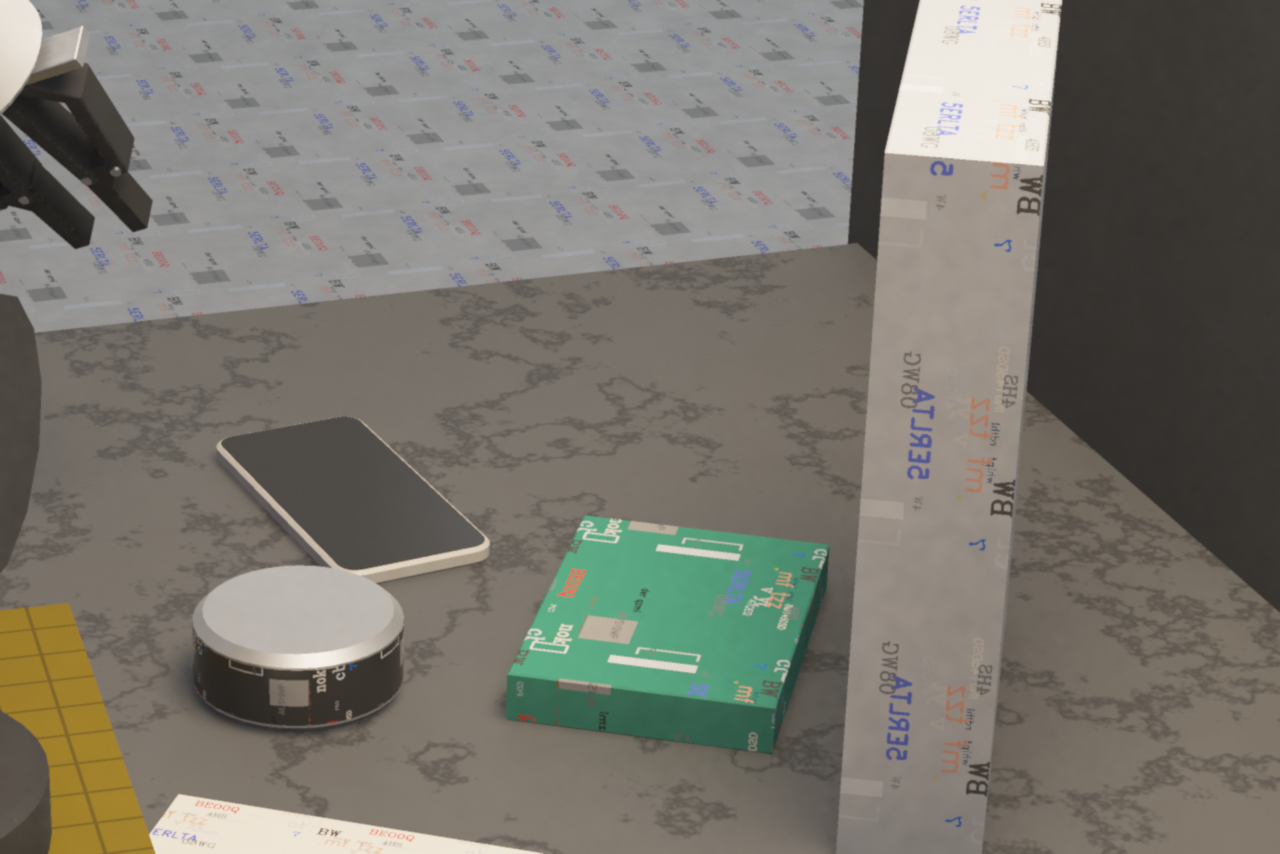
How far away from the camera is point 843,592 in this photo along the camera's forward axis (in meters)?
1.513

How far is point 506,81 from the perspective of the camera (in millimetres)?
4673

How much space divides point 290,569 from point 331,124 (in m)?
3.100

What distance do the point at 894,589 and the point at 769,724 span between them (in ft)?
0.433

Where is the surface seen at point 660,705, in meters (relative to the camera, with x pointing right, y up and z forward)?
(0.008, -0.111, 1.384)

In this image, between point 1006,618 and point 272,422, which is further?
point 272,422

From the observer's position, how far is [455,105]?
15.022 ft

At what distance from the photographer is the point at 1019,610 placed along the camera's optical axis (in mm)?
1504

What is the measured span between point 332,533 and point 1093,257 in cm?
38.5

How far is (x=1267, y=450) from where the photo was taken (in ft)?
4.937

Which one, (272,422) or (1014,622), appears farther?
(272,422)

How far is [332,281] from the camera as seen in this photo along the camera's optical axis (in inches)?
157.99

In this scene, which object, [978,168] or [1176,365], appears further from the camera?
[1176,365]

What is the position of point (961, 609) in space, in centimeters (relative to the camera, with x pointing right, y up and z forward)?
(11.7, -6.6, 126.6)

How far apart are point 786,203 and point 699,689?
2940 mm

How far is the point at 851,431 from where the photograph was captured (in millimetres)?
1667

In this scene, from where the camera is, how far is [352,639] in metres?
1.384
